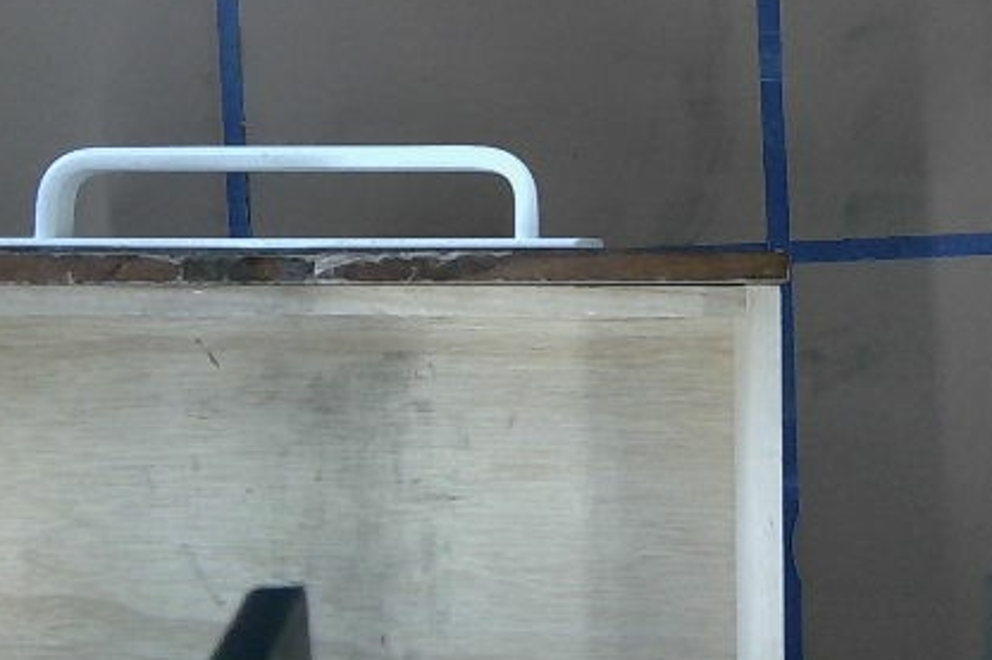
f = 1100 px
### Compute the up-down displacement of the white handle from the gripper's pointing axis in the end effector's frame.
0.047 m up.

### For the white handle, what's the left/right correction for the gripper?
0.175 m to the left to line up with the white handle.

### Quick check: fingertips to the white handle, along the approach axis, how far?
The white handle is 0.210 m ahead.

